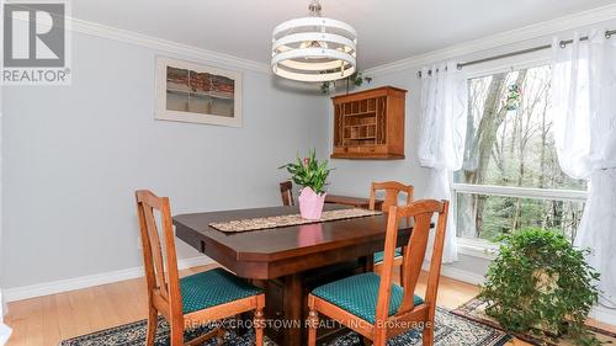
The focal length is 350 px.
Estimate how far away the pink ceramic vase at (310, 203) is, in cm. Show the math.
Edge pixels: (309, 186), (309, 219)
Real size ≈ 21.4 cm
Apparent size = 219 - 186 = 33 px
Distance = focal length * real size / apparent size = 350 * 21.4 / 33 = 227.0 cm
